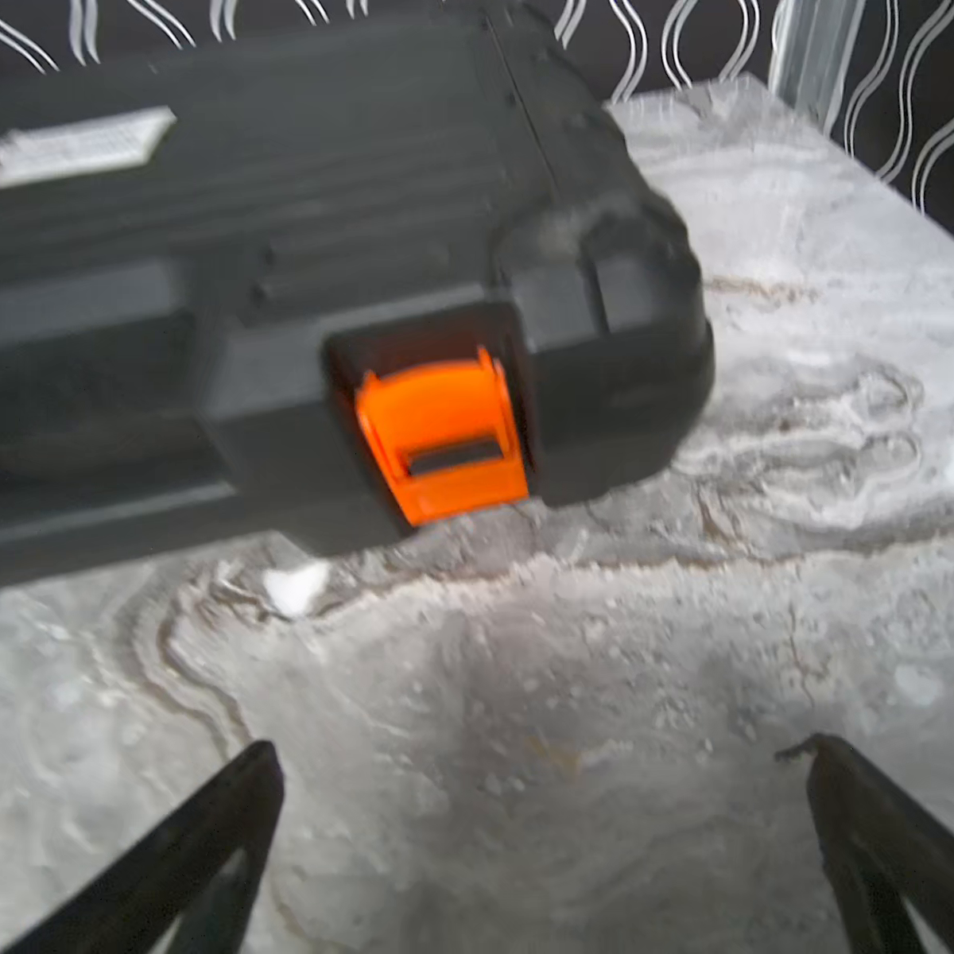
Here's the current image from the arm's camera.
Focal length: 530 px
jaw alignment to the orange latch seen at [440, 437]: 1.2 inches left, 1.3 inches up
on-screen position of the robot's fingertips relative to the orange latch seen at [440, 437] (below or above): below
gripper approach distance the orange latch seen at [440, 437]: 2.5 inches
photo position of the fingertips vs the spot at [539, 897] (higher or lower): higher
